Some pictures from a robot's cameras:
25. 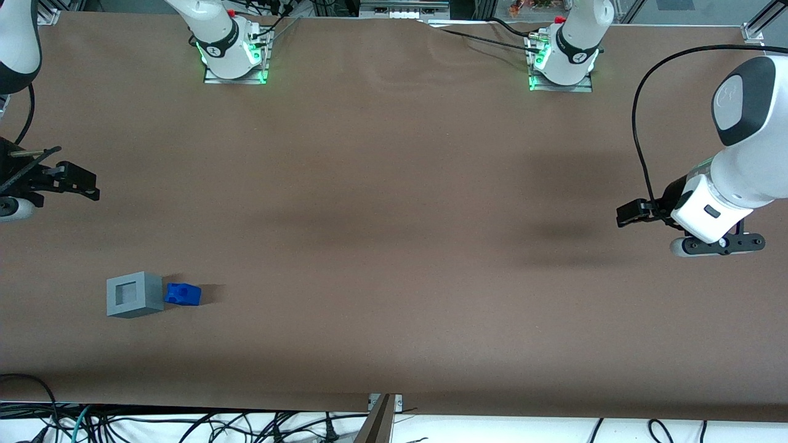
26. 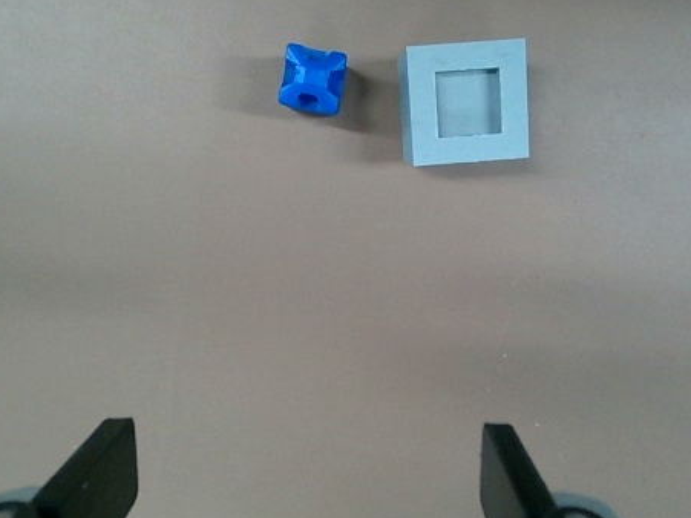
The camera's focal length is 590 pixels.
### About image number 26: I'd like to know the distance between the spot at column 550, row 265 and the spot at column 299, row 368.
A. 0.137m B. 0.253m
B

